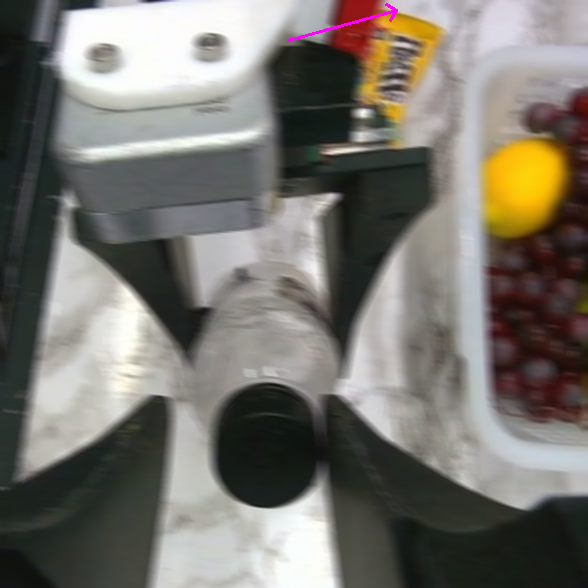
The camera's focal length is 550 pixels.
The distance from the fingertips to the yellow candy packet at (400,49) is 0.404 metres.
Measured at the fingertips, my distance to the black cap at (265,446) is 0.015 metres.
